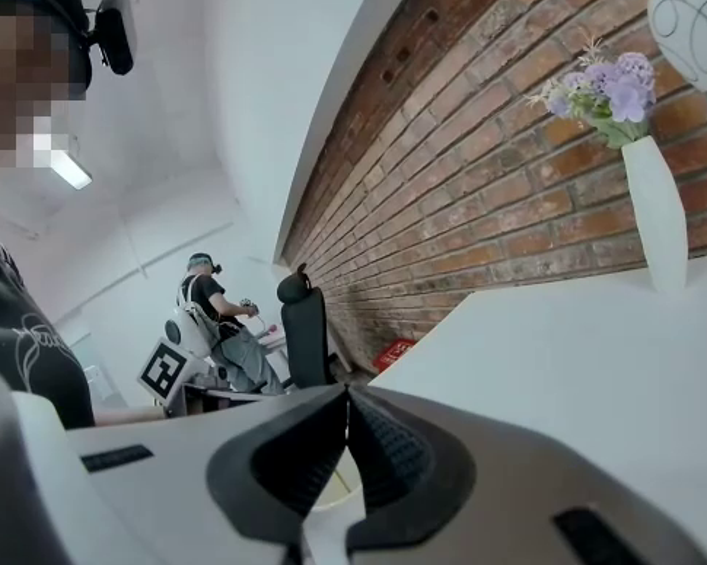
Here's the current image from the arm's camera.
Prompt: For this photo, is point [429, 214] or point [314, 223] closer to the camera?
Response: Point [429, 214]

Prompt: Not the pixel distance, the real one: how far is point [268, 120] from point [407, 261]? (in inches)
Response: About 34.1 inches

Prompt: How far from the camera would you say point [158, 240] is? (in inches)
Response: About 83.5 inches

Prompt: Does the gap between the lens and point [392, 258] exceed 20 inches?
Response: Yes

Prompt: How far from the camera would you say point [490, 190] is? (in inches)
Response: About 16.7 inches

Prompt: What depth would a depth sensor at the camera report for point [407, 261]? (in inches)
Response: About 30.9 inches

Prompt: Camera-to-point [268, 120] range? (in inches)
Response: About 31.9 inches

